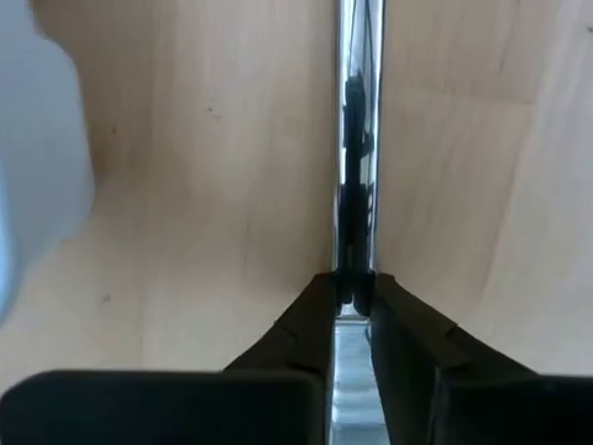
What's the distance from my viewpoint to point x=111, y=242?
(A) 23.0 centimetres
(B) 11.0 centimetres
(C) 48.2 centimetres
(B)

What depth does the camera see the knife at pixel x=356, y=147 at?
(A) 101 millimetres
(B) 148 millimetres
(A)

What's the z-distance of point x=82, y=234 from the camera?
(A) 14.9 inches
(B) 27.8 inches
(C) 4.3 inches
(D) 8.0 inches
(C)

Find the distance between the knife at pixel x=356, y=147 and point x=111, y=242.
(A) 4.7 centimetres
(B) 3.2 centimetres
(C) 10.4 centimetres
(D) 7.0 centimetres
(D)

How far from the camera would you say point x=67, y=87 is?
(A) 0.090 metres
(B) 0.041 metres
(A)

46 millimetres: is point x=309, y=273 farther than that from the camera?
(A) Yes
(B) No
(A)

